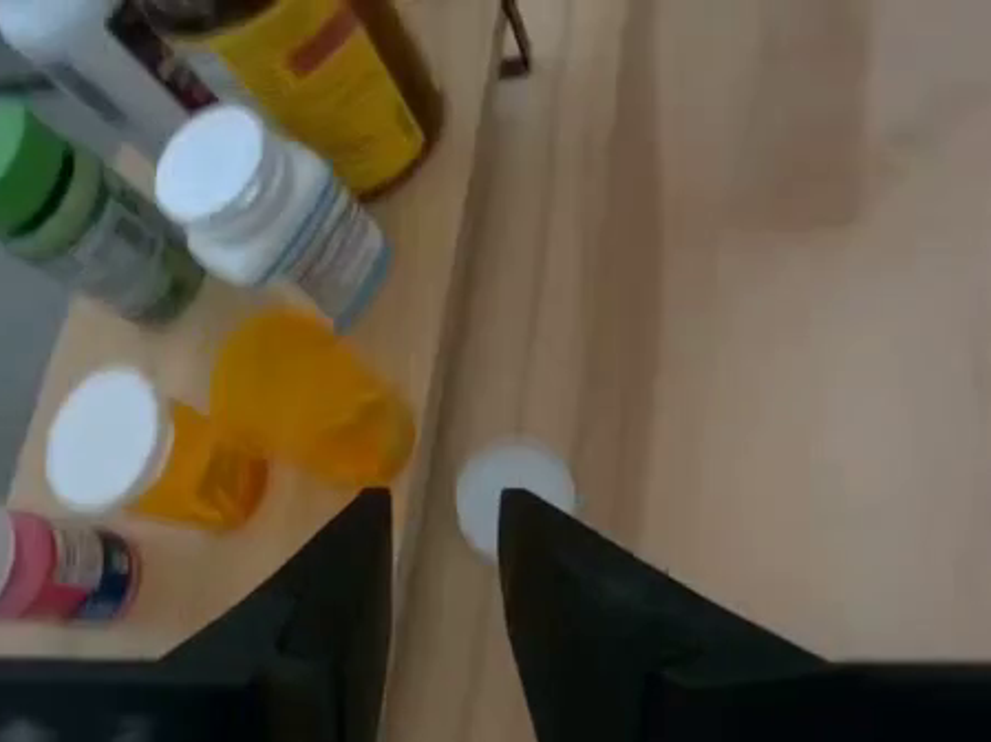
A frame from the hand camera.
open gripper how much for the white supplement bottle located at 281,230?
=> My estimate is 4.8 centimetres.
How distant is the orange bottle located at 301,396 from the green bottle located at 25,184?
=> Roughly 12.6 centimetres.
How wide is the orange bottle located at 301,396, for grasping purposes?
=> Something like 3.7 centimetres.
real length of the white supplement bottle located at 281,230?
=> 8.7 centimetres or so.
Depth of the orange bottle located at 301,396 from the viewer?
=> 20.3 centimetres or so.
